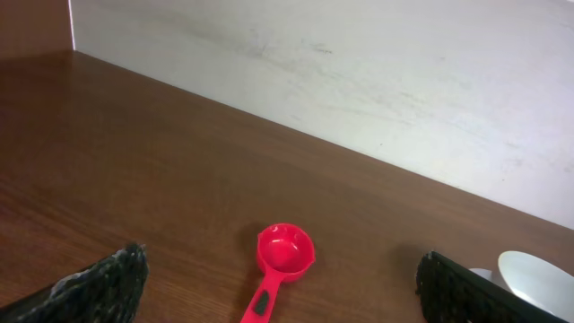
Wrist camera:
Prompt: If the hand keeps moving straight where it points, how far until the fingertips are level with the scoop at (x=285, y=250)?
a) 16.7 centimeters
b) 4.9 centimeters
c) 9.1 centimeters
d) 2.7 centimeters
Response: a

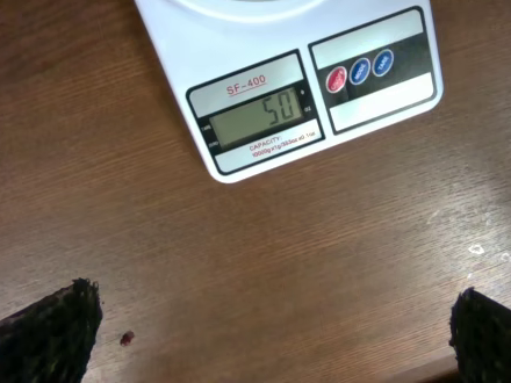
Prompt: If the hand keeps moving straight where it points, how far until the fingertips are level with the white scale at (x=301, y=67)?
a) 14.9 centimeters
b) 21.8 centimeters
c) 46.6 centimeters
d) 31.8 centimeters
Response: a

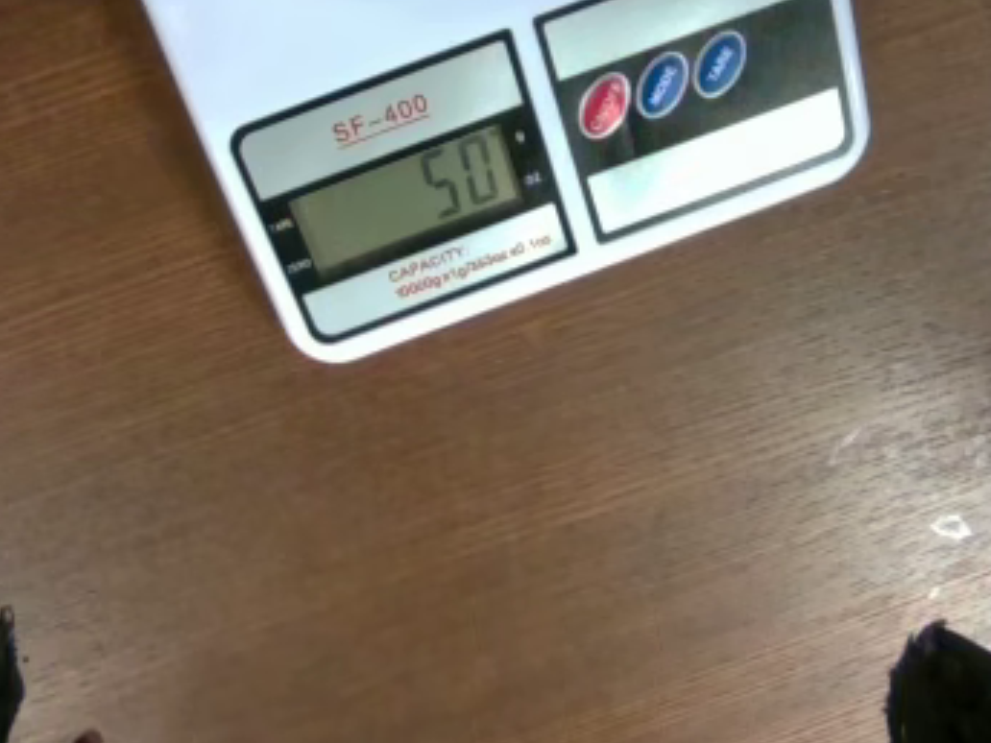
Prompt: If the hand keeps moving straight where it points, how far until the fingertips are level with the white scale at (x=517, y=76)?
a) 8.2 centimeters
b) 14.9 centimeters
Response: b

